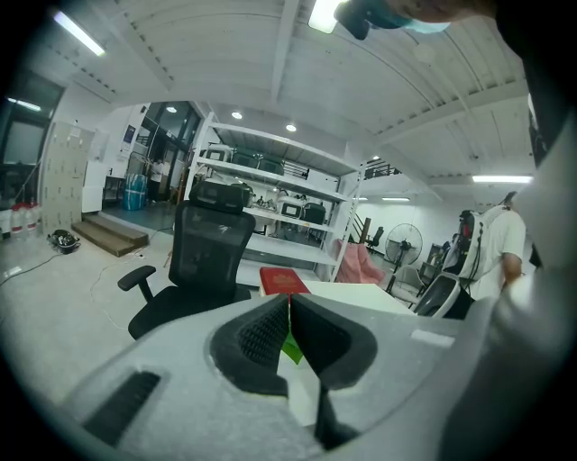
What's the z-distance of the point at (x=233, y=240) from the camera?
0.799 meters.
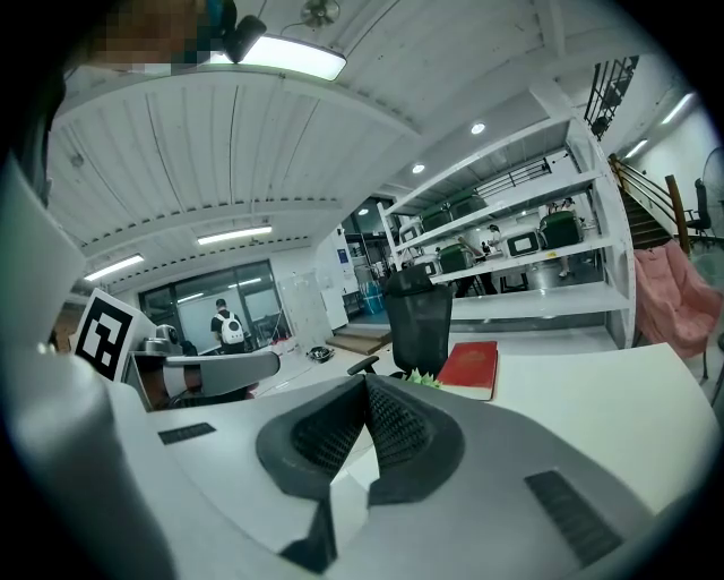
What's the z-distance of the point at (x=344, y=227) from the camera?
5.897 meters.
